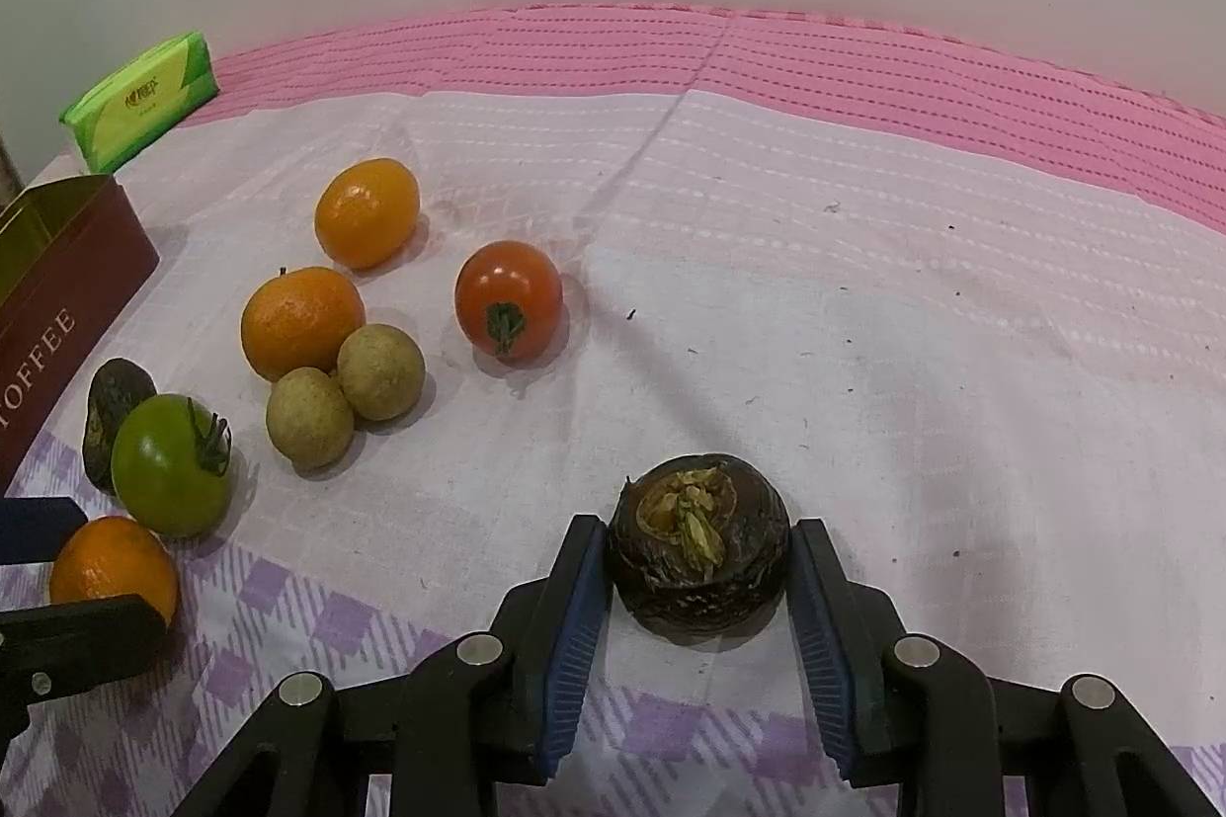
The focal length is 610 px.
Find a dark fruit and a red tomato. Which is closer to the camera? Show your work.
Dark fruit: pixel (699, 536), depth ≈ 10.5 cm
Red tomato: pixel (507, 286), depth ≈ 14.5 cm
Depths: 10.5 < 14.5
Answer: dark fruit
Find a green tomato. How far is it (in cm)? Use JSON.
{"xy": [173, 448], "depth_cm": 10.8}
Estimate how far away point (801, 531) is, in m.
0.113
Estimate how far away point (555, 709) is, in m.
0.074
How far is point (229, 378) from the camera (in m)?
0.158
